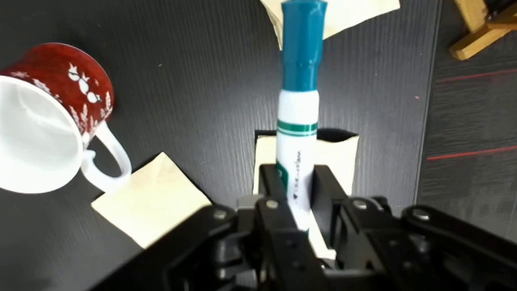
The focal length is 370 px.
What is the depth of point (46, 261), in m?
0.457
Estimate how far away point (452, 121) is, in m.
1.370
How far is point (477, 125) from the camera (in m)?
1.378
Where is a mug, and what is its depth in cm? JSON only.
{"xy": [25, 114], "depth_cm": 32.2}
